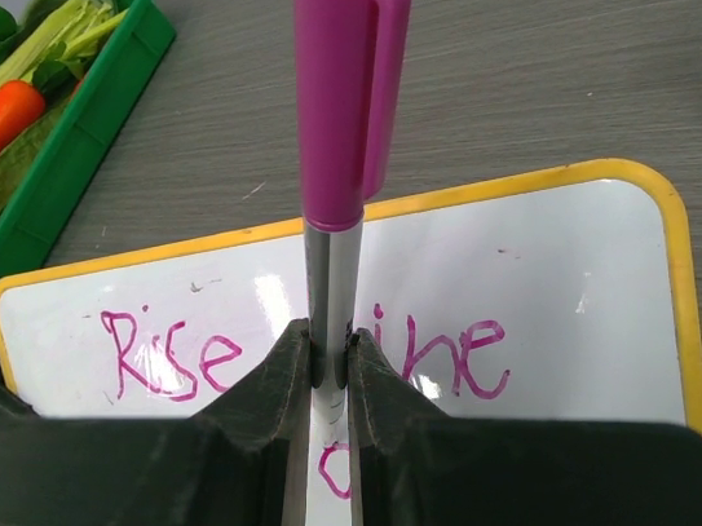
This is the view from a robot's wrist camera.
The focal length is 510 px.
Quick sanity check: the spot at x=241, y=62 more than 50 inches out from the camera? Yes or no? no
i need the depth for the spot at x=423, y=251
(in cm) Roughly 16.9 centimeters from the viewpoint.
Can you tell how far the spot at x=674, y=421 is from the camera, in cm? Roughly 14.5 centimeters.
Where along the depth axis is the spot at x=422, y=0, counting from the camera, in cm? It's roughly 42.8 centimeters from the lens.
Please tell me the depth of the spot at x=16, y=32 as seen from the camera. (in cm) The spot at x=16, y=32 sits about 54.5 centimeters away.
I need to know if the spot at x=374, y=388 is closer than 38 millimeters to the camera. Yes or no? no
